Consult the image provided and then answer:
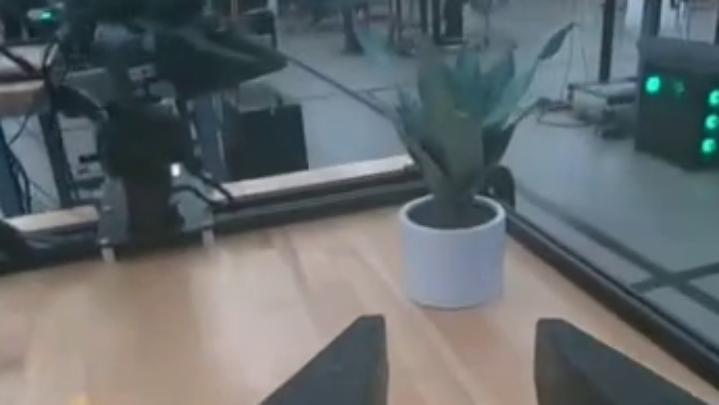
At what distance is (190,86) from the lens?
1.999 feet

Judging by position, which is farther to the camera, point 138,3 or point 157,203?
point 157,203

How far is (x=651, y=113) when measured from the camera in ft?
10.091

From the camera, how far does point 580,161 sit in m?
3.210

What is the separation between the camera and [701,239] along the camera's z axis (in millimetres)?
2349

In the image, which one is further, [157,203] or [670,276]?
[670,276]

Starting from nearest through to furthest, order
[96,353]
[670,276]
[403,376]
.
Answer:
[403,376] → [96,353] → [670,276]

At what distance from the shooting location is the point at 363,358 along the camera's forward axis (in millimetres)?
88

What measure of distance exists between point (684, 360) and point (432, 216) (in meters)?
0.245

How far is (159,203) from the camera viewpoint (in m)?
0.761

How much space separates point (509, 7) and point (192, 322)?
4.155 m

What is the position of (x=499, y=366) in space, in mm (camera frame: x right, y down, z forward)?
(110, 129, 515)

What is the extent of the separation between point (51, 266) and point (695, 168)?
282.2 centimetres

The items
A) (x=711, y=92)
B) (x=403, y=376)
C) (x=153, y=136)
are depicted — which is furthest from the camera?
(x=711, y=92)

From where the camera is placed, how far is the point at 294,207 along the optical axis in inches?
32.27

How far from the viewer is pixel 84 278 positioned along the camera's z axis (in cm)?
71.0

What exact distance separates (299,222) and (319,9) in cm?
375.4

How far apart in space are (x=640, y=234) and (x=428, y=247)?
2081 millimetres

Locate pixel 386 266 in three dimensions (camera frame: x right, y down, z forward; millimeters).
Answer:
(29, 66, 691)

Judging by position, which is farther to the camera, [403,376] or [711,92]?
[711,92]

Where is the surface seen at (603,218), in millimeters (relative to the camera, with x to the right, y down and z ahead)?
(950, 62, 2564)

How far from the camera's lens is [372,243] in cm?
75.0

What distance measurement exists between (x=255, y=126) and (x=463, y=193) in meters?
2.137
